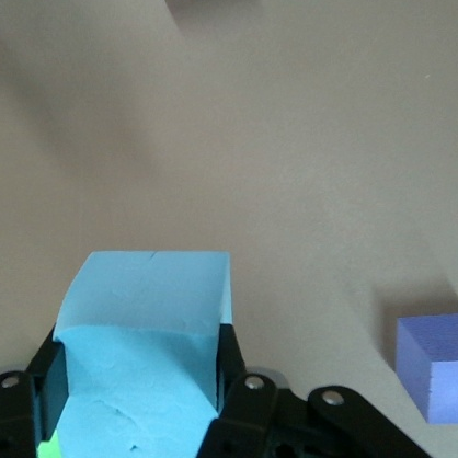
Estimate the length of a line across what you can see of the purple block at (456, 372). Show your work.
Physical span ≈ 8.5 cm
Opposite edges: (456, 313), (456, 423)
Apparent span = 423 − 313 = 110 px
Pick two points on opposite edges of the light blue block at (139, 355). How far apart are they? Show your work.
Physical span ≈ 4.9 cm
Opposite edges: (67, 355), (216, 355)
Apparent span = 216 − 67 = 149 px
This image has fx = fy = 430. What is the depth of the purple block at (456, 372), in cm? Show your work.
Distance from the camera = focal length × physical span / apparent span = 430 × 8.5 / 110 = 33.2 cm
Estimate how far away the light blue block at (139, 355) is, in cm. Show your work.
Distance from the camera = focal length × physical span / apparent span = 430 × 4.9 / 149 = 14.1 cm
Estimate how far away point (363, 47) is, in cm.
30.8
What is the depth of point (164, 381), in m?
0.136
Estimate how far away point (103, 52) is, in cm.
32.4
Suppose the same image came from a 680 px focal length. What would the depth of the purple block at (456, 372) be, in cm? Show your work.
Distance from the camera = focal length × physical span / apparent span = 680 × 8.5 / 110 = 52.5 cm
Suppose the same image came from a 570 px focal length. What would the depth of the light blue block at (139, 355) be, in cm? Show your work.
Distance from the camera = focal length × physical span / apparent span = 570 × 4.9 / 149 = 18.7 cm
